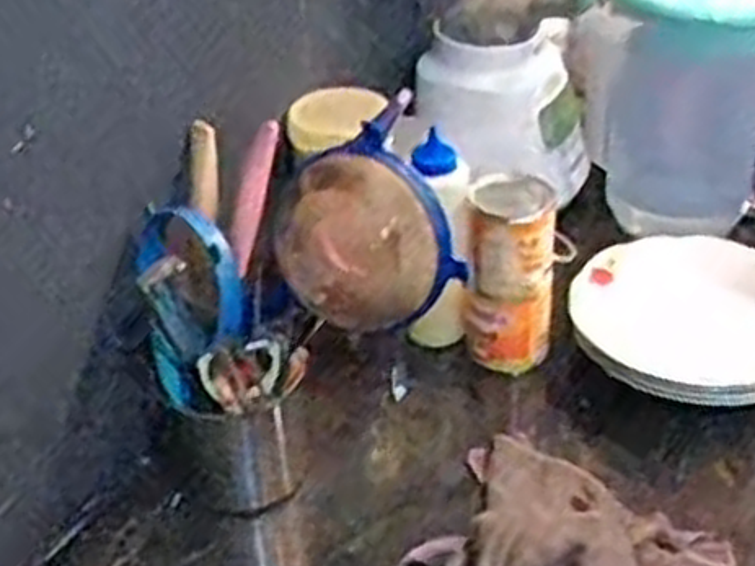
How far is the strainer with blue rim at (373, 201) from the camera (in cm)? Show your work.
Endpoints: (336, 145), (397, 330)
Real size ≈ 13.1 cm
Size in the image = sqrt((397 - 336)^2 + (330 - 145)^2) = 195 px
Focal length ≈ 1180 px
Distance from the camera = focal length * real size / size in the image = 1180 * 13.1 / 195 = 79.3 cm
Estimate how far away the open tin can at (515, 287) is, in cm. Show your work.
Endpoints: (514, 175), (506, 375)
Real size ≈ 16.9 cm
Size in the image = sqrt((514 - 506)^2 + (375 - 175)^2) = 200 px
Distance from the camera = focal length * real size / size in the image = 1180 * 16.9 / 200 = 99.7 cm
